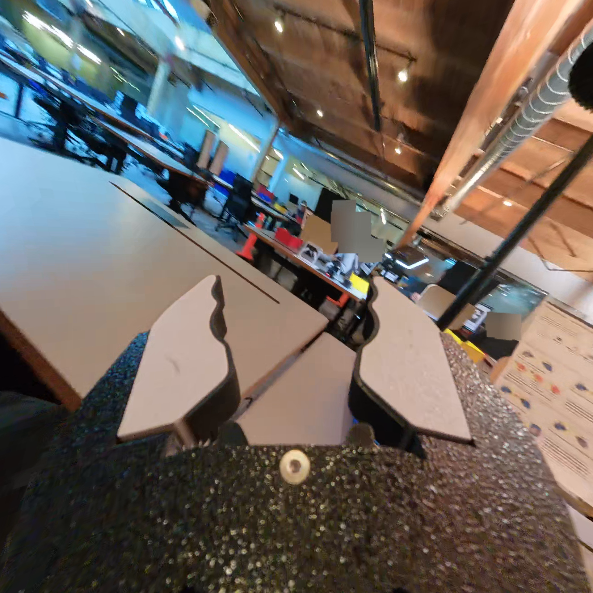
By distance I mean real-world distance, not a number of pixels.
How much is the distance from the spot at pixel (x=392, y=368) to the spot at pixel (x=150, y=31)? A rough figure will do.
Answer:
About 736 centimetres.
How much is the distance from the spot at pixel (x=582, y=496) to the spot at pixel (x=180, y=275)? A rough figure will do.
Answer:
About 110 centimetres.
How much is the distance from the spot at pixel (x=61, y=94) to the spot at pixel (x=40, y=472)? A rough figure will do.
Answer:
About 485 centimetres.
